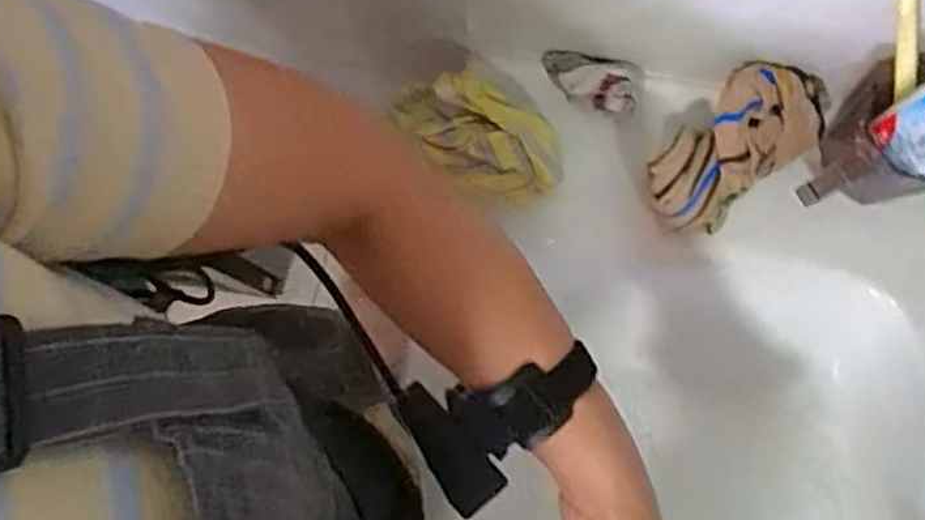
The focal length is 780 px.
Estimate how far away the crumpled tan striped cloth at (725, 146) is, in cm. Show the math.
Edge pixels: (653, 211), (816, 76)
True span ≈ 14.7 cm
Span in pixels = √((816 - 653)² + (211 - 76)²) = 212 px
Distance from the camera = focal length · true span / span in pixels = 780 · 14.7 / 212 = 54.1 cm
